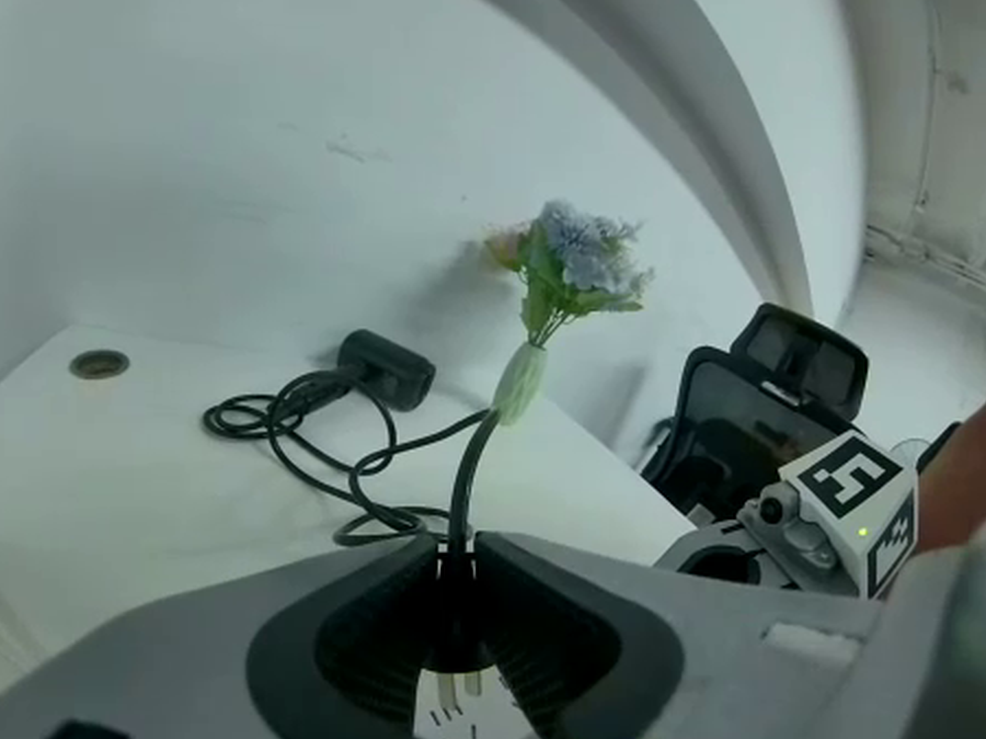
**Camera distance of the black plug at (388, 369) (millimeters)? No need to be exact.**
Roughly 408 mm

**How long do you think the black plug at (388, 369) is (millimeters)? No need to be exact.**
Roughly 126 mm

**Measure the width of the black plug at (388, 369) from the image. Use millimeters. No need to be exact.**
Roughly 68 mm

